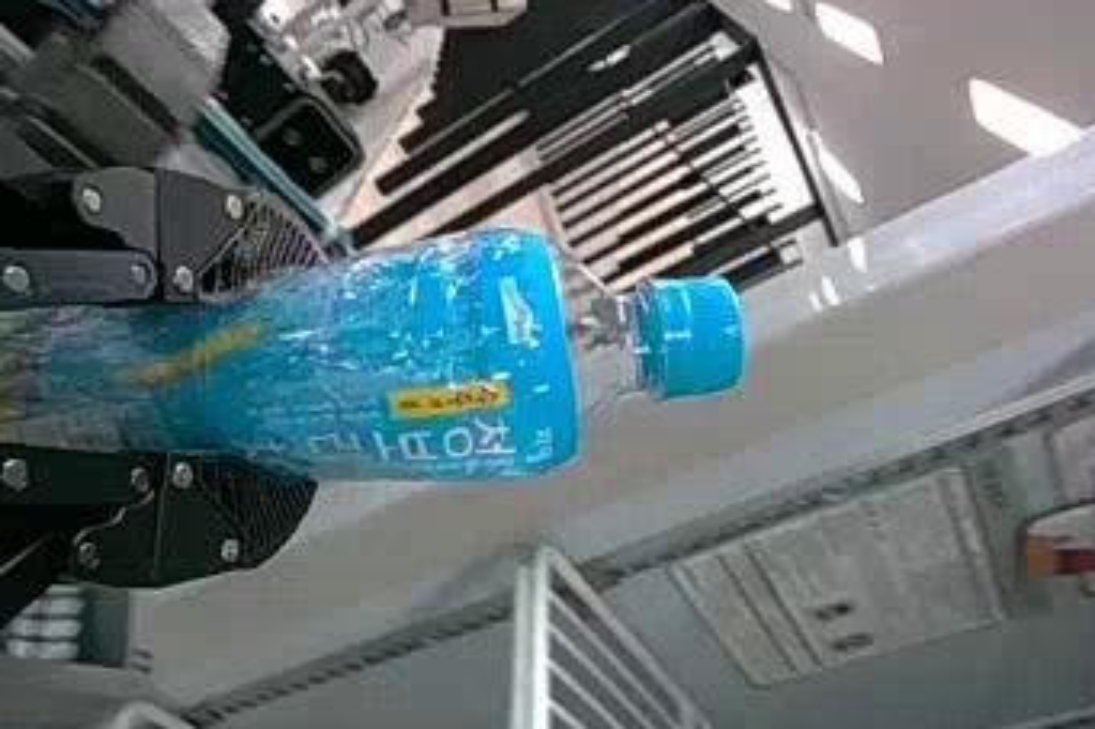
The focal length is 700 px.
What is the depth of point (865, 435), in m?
0.296
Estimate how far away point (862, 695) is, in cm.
41.8
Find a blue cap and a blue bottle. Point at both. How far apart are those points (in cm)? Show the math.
Blue cap: pixel (688, 306), depth ≈ 12.0 cm
Blue bottle: pixel (409, 364), depth ≈ 11.3 cm
Gap across the image ≈ 4.8 cm
Depth gap = 12.0 - 11.3 = 0.7 cm
Total distance = √(gap across the image² + depth gap²) = √(4.8² + 0.7²) = 4.9 cm
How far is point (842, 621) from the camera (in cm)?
37.5
